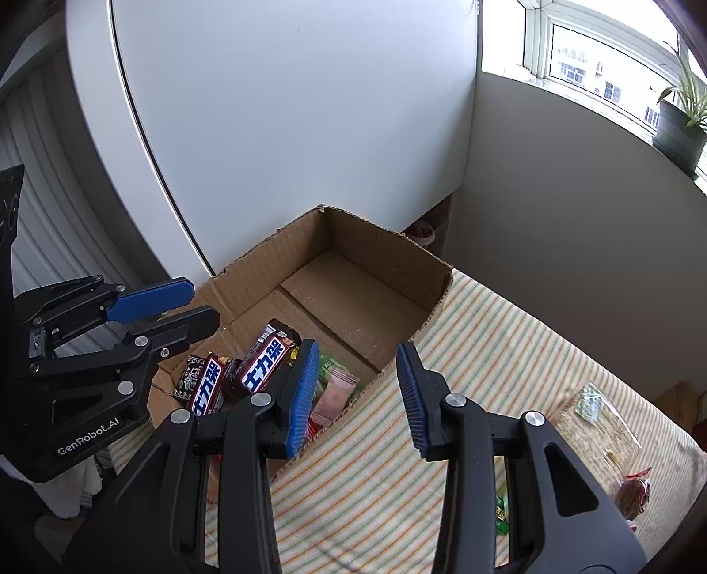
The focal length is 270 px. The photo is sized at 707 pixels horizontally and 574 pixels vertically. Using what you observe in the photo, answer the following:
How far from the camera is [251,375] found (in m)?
0.199

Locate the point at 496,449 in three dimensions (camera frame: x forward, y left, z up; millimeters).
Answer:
(62, -43, -52)

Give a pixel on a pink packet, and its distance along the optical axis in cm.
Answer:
(336,393), 20.7 cm

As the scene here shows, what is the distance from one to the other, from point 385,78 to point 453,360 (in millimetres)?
352

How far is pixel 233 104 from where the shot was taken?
7.45 inches

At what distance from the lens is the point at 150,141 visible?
152 mm

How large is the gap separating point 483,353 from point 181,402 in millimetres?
286

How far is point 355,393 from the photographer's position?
207 mm

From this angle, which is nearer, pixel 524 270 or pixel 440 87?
pixel 440 87

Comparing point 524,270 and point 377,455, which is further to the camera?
point 524,270

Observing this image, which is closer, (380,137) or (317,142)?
(317,142)

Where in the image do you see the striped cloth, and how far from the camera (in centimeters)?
[508, 353], 22.0 centimeters

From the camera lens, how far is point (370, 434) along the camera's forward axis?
190mm

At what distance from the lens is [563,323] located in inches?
24.37

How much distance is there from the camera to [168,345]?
10.0 centimetres

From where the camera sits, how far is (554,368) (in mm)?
202

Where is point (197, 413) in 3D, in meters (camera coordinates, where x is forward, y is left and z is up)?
(0.178, 0.132, -0.112)

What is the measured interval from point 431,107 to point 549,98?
0.884ft

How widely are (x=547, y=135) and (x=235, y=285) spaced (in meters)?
0.623
